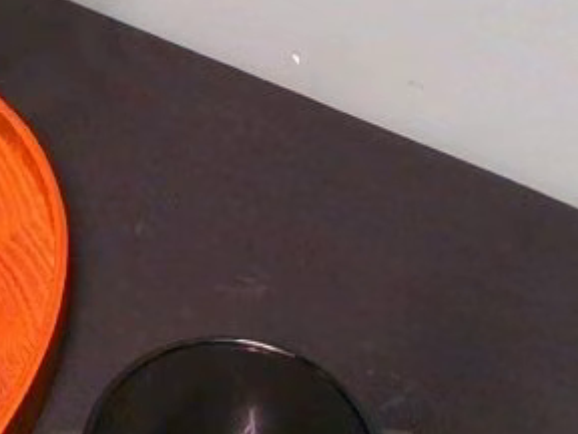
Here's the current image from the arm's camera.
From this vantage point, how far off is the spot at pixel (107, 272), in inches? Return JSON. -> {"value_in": 11.2}
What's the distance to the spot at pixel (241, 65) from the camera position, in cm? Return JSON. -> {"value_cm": 42.8}
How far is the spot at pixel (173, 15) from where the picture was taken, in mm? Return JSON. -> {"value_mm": 433}
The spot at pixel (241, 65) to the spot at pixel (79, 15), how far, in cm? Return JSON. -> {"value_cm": 10.0}
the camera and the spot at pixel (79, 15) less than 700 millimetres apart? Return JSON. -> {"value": true}
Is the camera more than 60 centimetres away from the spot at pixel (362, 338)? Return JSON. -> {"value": false}
